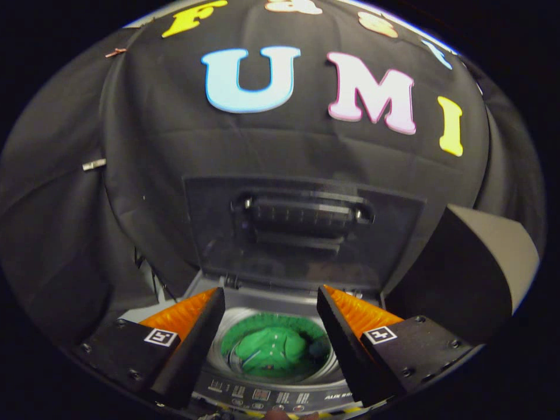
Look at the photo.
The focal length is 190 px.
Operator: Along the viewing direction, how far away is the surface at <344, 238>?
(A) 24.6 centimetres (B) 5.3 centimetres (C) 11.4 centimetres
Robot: A
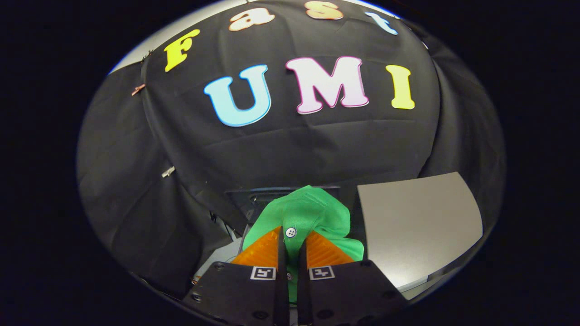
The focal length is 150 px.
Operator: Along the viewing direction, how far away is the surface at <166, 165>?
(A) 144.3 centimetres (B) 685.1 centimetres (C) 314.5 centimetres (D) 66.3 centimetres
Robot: D
